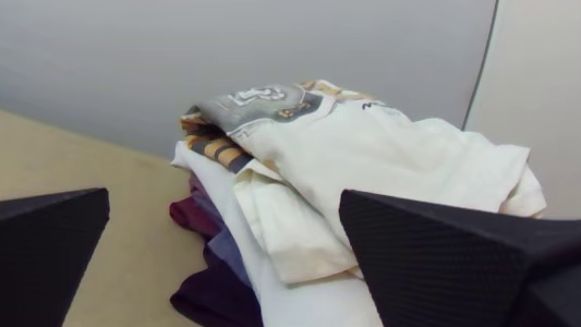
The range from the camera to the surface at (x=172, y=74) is 56.3 cm.
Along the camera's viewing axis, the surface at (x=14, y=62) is 48.2 cm out.
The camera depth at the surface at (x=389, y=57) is 64.9 cm.
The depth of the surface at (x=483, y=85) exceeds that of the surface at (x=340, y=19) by 12.7 cm.
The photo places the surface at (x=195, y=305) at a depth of 26.9 cm.
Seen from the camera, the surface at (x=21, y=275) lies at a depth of 5.7 cm.
